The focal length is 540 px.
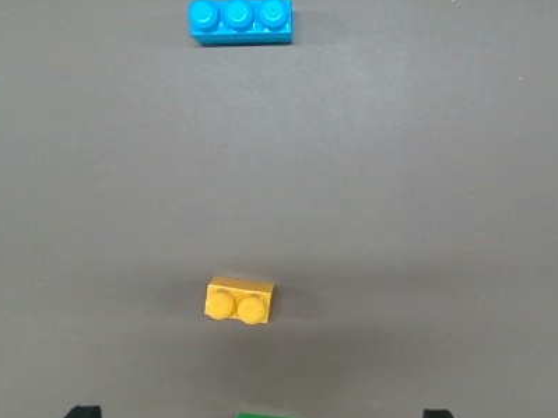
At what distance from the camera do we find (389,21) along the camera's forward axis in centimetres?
53.1

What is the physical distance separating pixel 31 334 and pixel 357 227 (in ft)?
1.191

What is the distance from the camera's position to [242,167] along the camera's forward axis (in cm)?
55.3

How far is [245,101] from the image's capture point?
54.6 centimetres

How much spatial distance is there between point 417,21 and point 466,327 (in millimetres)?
315

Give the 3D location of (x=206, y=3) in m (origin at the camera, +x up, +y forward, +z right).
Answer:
(0.186, 0.495, -0.065)

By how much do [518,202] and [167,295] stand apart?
374mm

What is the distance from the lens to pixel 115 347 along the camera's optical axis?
1.897 ft

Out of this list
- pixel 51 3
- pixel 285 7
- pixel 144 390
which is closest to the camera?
pixel 285 7

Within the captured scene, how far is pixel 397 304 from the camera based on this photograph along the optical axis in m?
0.558

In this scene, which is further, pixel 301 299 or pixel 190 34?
pixel 301 299

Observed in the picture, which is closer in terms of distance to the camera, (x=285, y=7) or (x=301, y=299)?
(x=285, y=7)

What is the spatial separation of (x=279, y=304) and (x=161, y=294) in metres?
0.123

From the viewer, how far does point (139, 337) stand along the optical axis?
576mm

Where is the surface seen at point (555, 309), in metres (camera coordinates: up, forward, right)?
(-0.105, 0.550, 0.288)

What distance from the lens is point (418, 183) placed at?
545mm

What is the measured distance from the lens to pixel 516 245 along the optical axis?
54.5 centimetres

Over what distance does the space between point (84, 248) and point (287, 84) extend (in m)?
0.268

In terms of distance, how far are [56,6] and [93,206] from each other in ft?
0.662

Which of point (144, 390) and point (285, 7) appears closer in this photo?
point (285, 7)

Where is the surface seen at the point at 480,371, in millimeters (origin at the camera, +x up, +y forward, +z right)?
(-171, 560, 213)

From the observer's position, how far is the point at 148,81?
549 millimetres

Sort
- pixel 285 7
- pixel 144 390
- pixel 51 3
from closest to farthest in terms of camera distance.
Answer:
pixel 285 7, pixel 51 3, pixel 144 390
